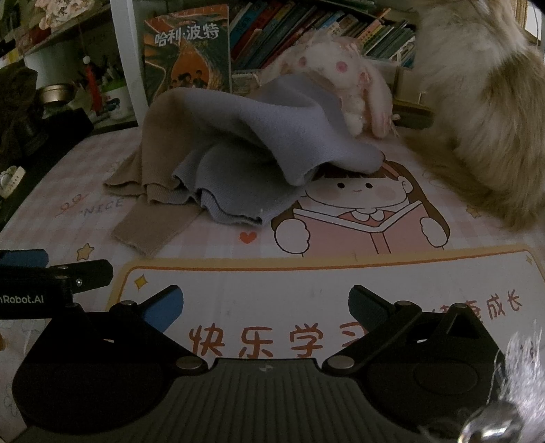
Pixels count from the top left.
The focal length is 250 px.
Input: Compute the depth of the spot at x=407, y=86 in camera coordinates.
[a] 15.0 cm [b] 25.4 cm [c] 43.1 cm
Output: [c] 43.1 cm
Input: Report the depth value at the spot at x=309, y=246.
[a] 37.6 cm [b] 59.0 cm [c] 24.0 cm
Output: [c] 24.0 cm
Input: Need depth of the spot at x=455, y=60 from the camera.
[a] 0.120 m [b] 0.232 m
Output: [b] 0.232 m
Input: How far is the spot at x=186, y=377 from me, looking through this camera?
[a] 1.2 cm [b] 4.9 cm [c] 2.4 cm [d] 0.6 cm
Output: [b] 4.9 cm
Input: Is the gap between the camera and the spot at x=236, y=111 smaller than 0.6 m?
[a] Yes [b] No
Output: [a] Yes
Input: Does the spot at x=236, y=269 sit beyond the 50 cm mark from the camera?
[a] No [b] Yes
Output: [a] No
